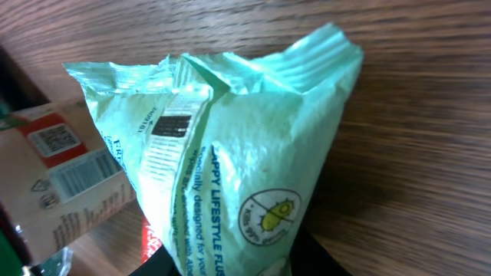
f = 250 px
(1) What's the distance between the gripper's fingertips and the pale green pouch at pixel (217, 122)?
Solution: That's about 5.1 centimetres.
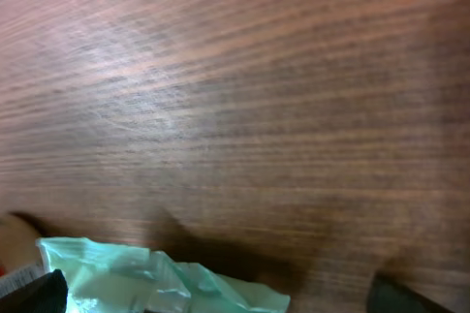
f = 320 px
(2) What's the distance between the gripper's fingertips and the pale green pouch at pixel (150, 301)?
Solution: That's about 2.1 centimetres.
